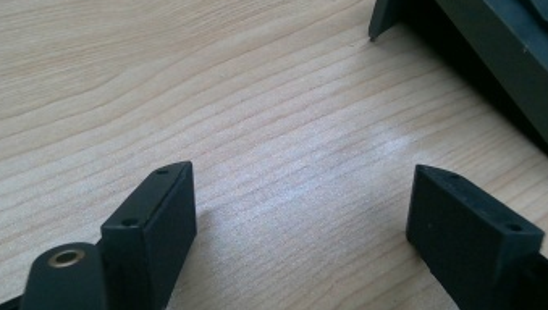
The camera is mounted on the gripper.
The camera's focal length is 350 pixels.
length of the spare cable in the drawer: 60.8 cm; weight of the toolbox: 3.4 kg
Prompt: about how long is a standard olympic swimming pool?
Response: an olympic swimming pool is 50 metres long.

Prompt: The spot at pixel (466, 99) is further than the point at (508, 78) by how much (centimetres)? Tell me briefly.
Response: Something like 2.0 cm.

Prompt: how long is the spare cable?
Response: the spare cable is 60.8 cm long.

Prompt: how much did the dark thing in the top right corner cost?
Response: can't tell from the photo

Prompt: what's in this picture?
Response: a light wood-grain surface with two black gripper fingers at the bottom and part of a dark object in the top right corner.

Prompt: Work out how far the spot at pixel (55, 0) is from the camera's viewpoint. (in centimetres) Tell me briefly.
Response: It's 16.0 cm away.

